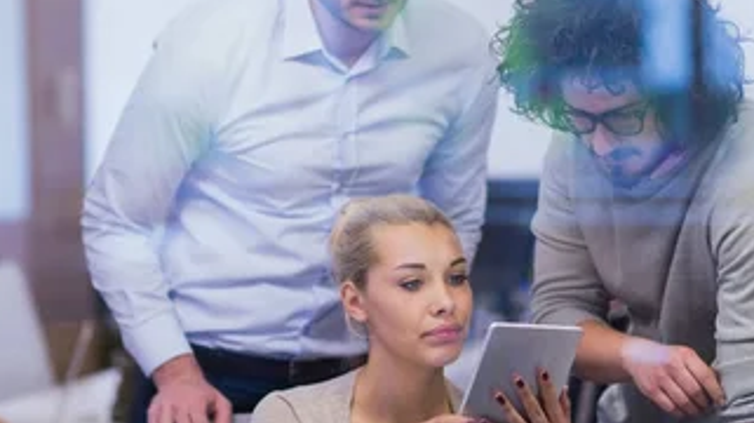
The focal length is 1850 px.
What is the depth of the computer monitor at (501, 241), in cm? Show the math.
Edge pixels: (509, 178), (498, 319)
Real size ≈ 28.1 cm
Apparent size = √((509 - 498)² + (319 - 178)²) = 141 px
Depth = focal length · real size / apparent size = 1850 · 28.1 / 141 = 368.7 cm
